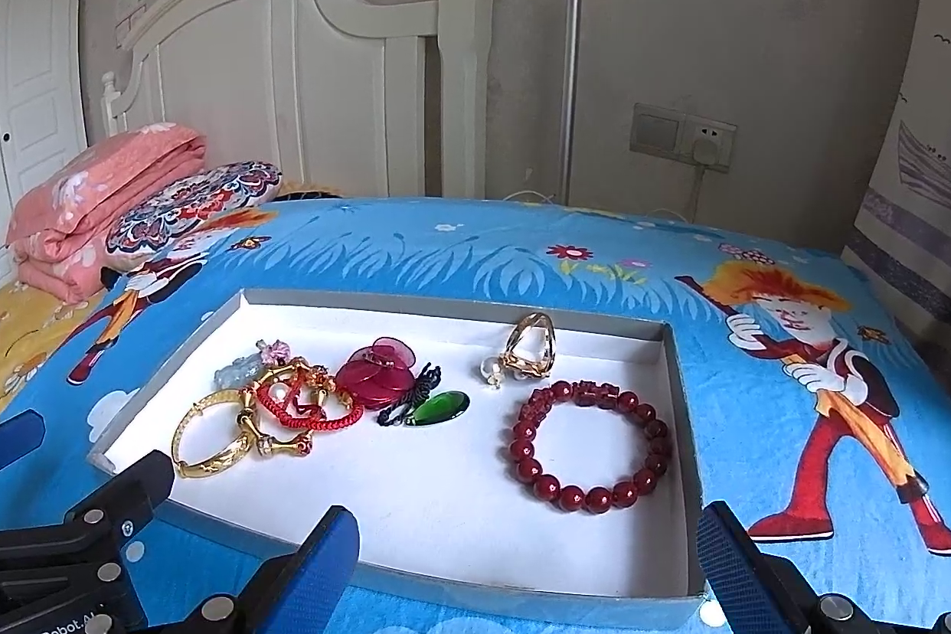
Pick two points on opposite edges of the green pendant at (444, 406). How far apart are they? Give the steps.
Real size ~ 3.4 cm
Edges: (406, 418), (469, 399)
Apparent size = sqrt((469 - 406)**2 + (418 - 399)**2) = 66 px
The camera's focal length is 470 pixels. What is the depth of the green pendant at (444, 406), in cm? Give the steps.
Depth = focal length * real size / apparent size = 470 * 3.4 / 66 = 24.2 cm
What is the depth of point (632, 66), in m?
0.633
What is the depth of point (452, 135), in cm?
74.1
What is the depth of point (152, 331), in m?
0.299
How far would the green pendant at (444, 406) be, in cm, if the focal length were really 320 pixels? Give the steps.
Depth = focal length * real size / apparent size = 320 * 3.4 / 66 = 16.5 cm
